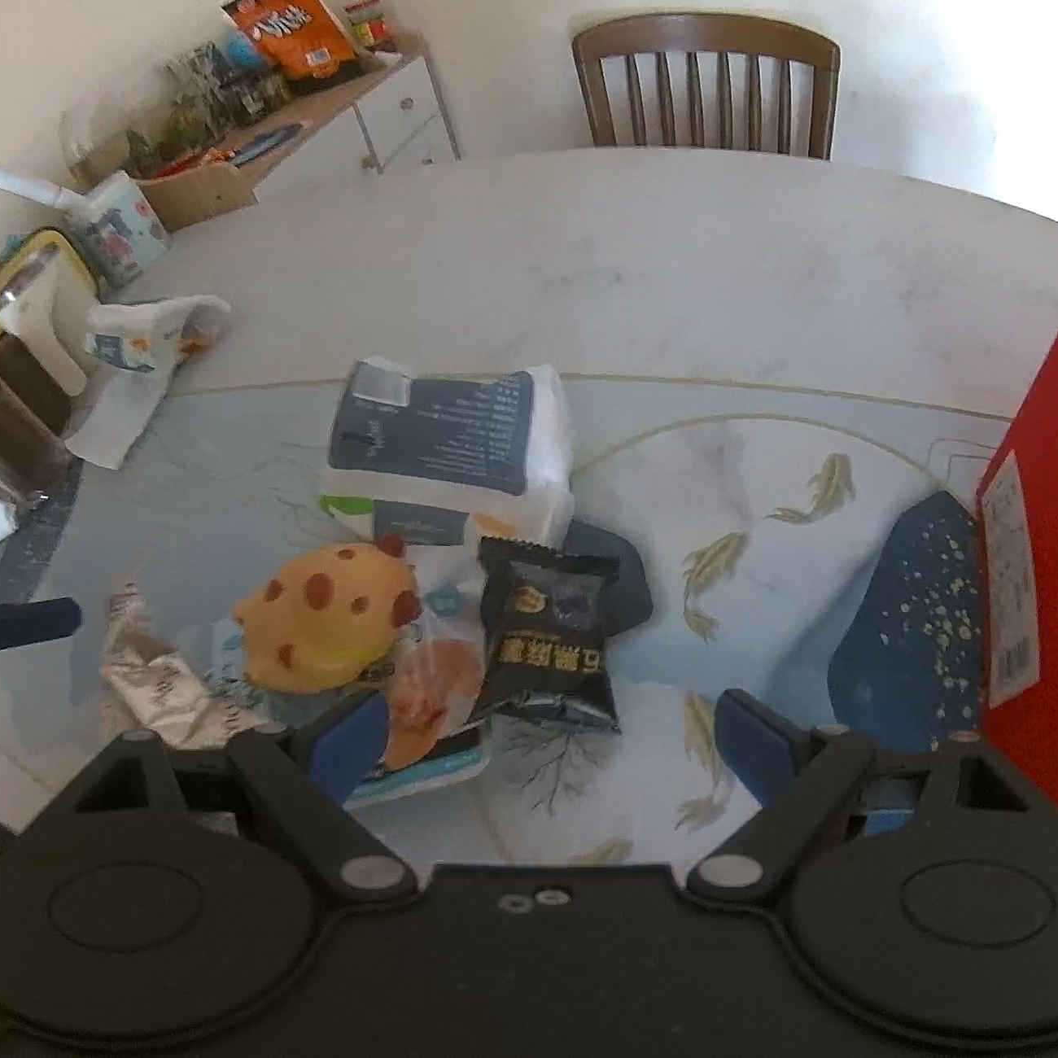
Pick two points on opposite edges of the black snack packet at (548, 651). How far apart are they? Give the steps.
Physical size ≈ 6.4 cm
Edge pixels: (546, 723), (552, 549)
Apparent size = √((552 - 546)² + (723 - 549)²) = 174 px
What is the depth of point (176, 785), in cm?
6.9
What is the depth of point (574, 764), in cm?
21.4
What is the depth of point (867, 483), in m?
0.250
